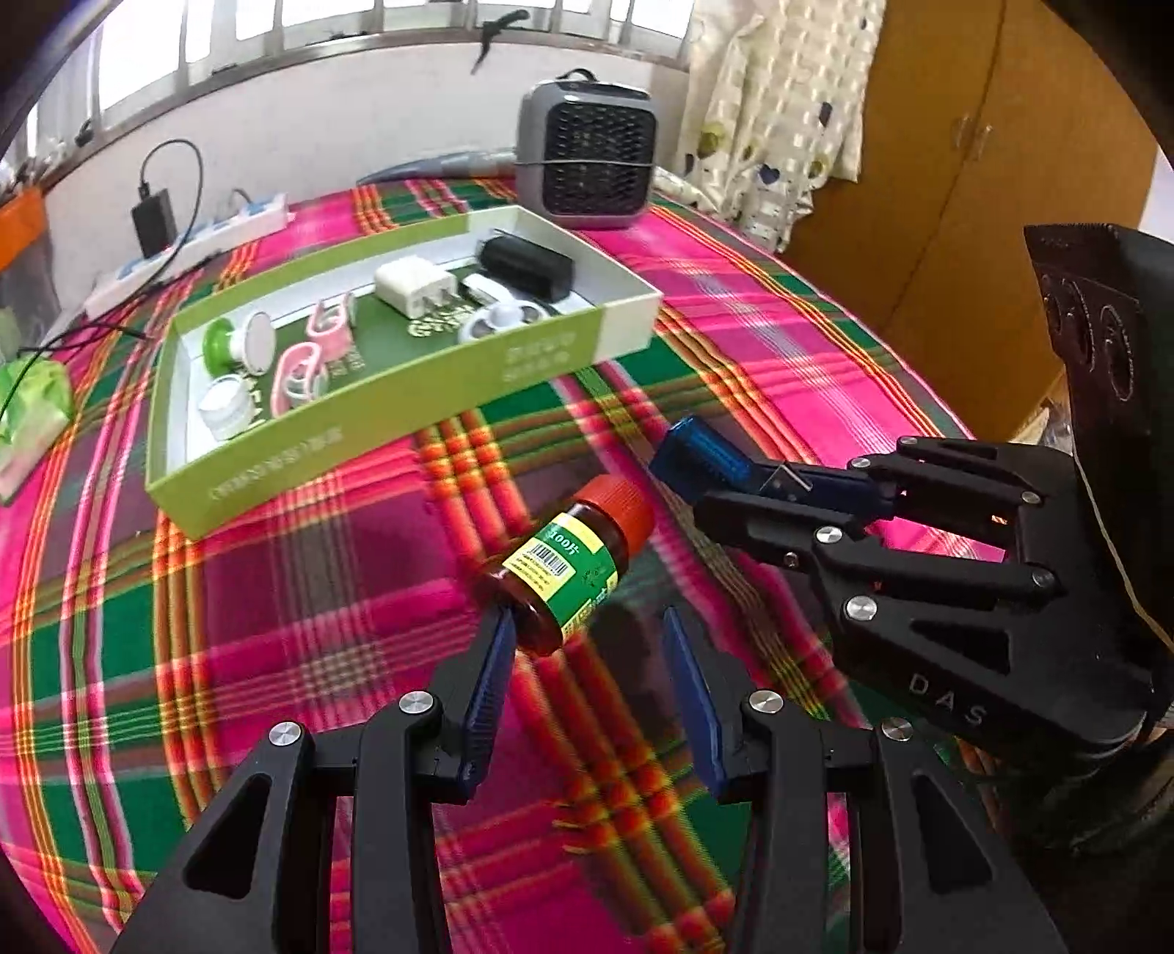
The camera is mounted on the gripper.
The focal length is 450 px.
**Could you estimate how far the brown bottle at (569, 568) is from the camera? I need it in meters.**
approx. 0.113 m

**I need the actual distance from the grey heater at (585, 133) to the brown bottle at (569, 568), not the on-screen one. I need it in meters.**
approx. 0.322 m

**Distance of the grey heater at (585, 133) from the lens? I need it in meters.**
approx. 0.255 m

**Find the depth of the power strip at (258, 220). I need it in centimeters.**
approx. 28.6 cm

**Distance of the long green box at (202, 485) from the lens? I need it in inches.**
approx. 4.6 in

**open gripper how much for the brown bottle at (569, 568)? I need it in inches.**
approx. 1.0 in

